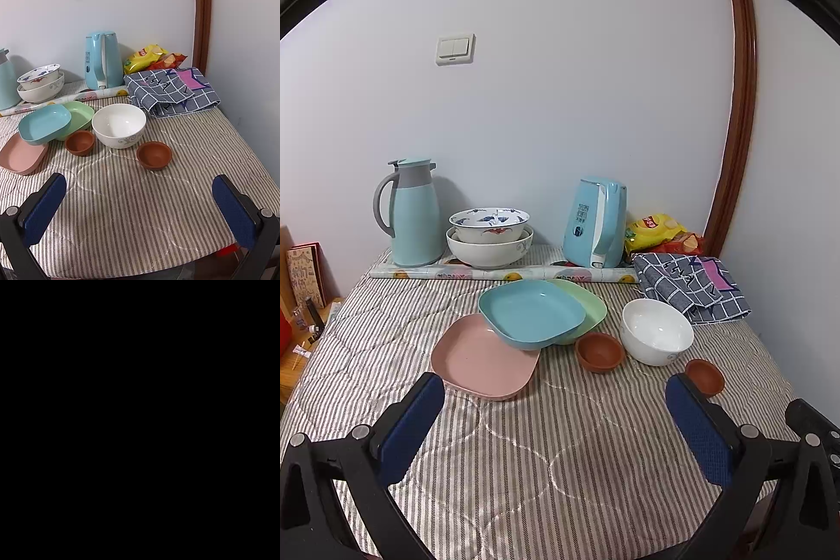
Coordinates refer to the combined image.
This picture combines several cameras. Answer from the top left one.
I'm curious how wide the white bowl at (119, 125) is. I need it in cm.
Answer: 11.8 cm or so.
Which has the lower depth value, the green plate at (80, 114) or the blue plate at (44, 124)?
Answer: The blue plate is nearer the lens.
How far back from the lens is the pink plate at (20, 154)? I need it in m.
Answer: That's 0.368 m.
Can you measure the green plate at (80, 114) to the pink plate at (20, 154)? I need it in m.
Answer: I'd say 0.215 m.
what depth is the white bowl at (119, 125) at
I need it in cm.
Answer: Somewhere near 42.6 cm.
